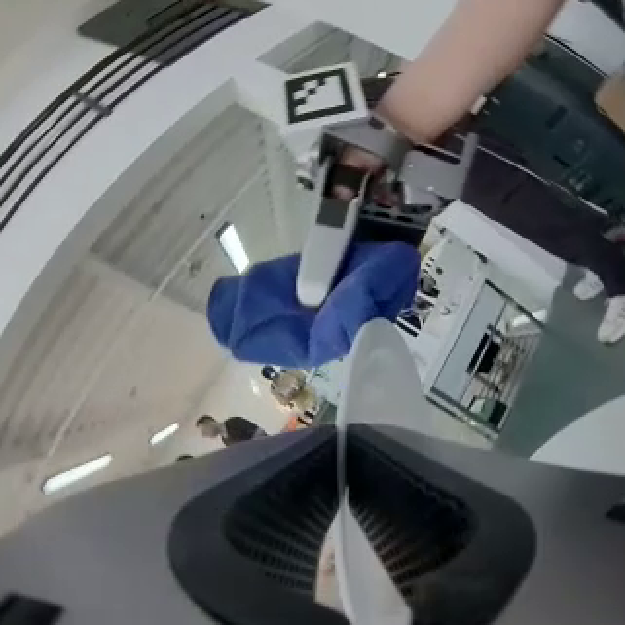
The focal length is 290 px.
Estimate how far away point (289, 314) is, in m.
0.20
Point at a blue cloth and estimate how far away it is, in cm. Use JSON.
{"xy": [257, 318], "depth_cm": 19.9}
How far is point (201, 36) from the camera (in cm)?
191.7
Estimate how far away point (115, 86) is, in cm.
165.7
